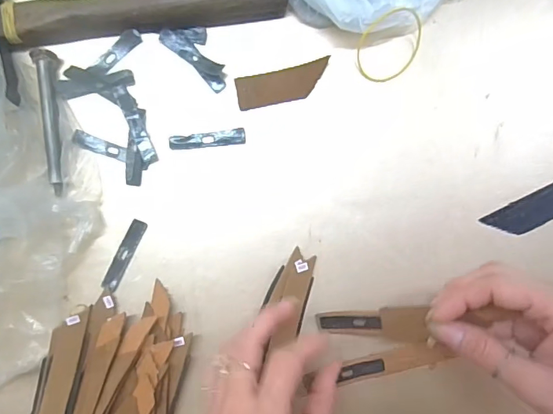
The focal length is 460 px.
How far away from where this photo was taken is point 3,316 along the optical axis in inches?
11.80

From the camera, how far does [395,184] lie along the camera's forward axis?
13.07 inches

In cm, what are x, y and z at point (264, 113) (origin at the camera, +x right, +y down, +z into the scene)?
(-0.9, -6.4, 33.1)

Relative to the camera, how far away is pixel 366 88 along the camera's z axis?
335 mm

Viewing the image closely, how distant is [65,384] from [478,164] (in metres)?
0.329

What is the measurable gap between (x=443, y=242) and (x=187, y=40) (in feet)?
0.751

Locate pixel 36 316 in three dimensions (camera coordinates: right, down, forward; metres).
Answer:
(-0.167, 0.077, 0.311)

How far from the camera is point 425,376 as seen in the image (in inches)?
12.81

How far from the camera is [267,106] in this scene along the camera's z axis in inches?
13.05

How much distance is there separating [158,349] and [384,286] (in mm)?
165

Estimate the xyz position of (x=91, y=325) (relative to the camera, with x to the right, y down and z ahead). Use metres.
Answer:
(-0.128, 0.083, 0.309)

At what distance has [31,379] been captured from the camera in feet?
1.003

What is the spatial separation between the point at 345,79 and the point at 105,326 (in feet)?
0.785

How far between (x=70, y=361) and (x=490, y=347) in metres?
0.272

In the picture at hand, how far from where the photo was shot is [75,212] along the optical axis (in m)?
0.307

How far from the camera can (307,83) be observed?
0.332 m

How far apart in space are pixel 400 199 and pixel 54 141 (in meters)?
0.242

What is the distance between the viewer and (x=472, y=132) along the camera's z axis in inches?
13.25

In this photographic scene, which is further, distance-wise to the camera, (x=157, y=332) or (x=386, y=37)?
(x=386, y=37)

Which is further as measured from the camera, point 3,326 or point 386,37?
point 386,37

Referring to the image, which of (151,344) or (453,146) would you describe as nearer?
(151,344)
